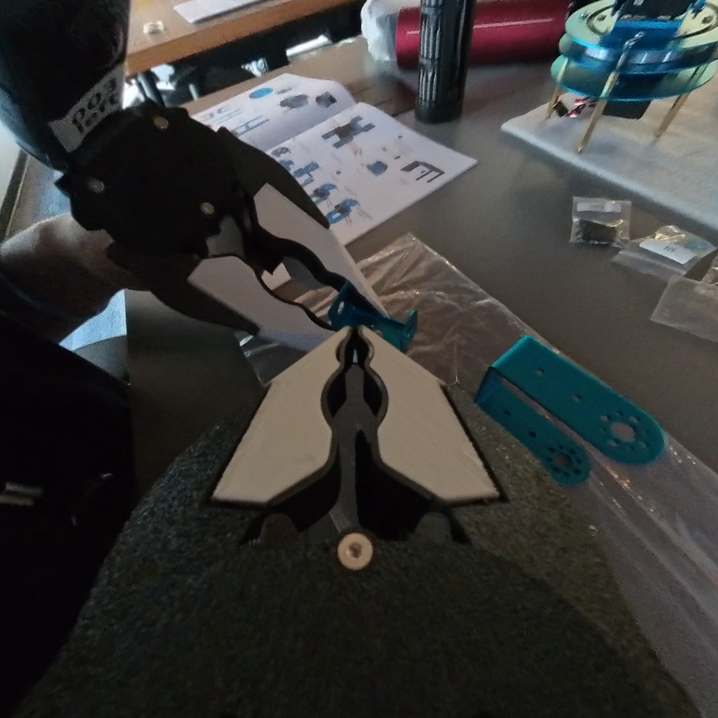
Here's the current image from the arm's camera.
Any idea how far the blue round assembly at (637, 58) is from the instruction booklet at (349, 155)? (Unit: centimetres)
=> About 25 centimetres
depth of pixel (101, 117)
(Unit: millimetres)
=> About 125 millimetres
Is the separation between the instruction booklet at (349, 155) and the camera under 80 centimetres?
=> Yes
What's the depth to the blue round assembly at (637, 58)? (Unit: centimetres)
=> About 23 centimetres
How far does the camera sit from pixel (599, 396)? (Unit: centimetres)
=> About 12 centimetres
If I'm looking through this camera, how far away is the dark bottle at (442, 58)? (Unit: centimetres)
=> About 31 centimetres
